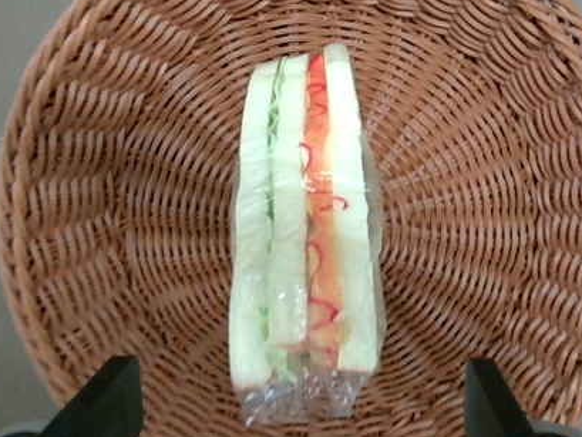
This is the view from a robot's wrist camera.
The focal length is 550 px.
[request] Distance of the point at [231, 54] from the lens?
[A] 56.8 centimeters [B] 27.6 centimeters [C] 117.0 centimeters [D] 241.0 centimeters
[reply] [B]
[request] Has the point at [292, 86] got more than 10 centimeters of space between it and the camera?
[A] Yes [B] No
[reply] [A]
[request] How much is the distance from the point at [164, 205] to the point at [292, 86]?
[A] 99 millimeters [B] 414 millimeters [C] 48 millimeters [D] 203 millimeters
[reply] [A]
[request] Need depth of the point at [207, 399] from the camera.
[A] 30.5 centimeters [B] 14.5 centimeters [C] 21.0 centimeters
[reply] [A]
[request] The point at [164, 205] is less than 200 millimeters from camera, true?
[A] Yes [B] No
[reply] [B]
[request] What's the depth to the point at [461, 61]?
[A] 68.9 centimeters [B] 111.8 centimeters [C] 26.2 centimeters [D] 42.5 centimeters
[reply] [C]
